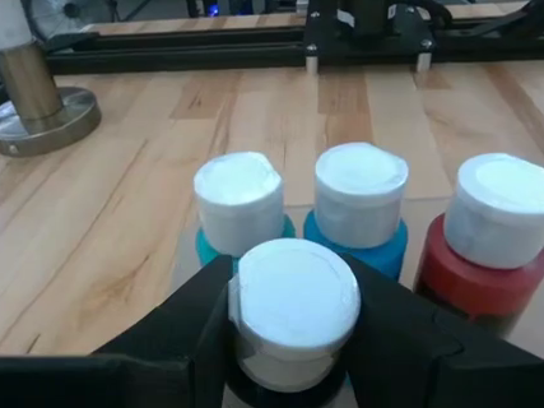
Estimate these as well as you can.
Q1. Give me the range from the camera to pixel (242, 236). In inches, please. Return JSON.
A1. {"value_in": 4.7}

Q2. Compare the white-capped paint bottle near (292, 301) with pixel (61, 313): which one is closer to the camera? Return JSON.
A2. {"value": "white-capped paint bottle near (292, 301)"}

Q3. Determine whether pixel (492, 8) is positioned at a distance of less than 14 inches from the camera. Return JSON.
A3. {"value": false}

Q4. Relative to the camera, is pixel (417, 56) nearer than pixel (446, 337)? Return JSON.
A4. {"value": false}

